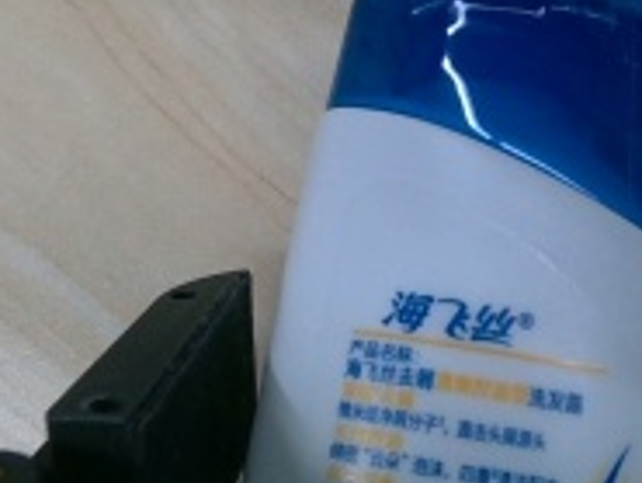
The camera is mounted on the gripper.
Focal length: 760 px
Find the distance between pixel x=50, y=182 and the camera. In m, please. Reply in plain English. The depth is 0.124 m.
Of pixel x=95, y=144 and pixel x=359, y=29, which sits deeper in the scene? Reply in plain English. Pixel x=95, y=144 is further away.
What is the distance between pixel x=629, y=102 and pixel x=36, y=324, measured point to point in m? Reply in plain English. It comes to 0.090 m.
